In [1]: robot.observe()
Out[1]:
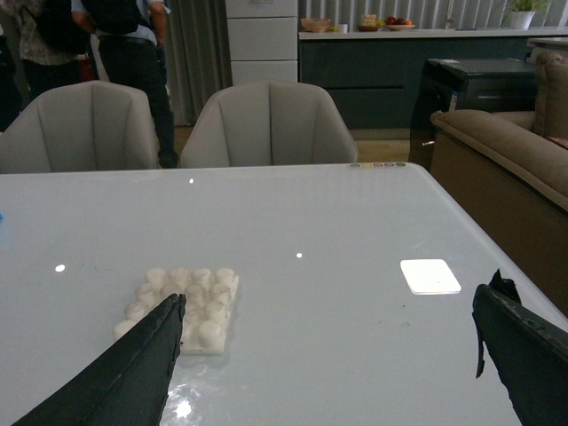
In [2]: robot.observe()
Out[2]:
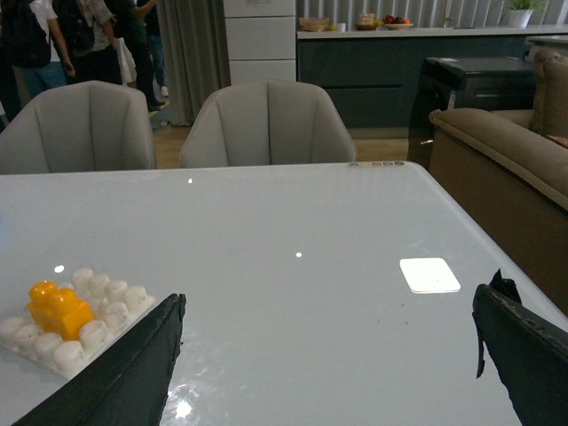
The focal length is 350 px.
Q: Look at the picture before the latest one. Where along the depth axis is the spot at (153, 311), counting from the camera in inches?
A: 3.5 inches
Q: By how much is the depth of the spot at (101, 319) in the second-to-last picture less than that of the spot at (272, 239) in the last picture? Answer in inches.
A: 6.6 inches
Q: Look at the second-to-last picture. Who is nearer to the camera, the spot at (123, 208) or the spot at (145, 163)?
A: the spot at (123, 208)
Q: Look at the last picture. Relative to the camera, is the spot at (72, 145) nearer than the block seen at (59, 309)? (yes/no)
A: no
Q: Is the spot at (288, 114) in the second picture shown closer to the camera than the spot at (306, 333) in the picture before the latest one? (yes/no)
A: no
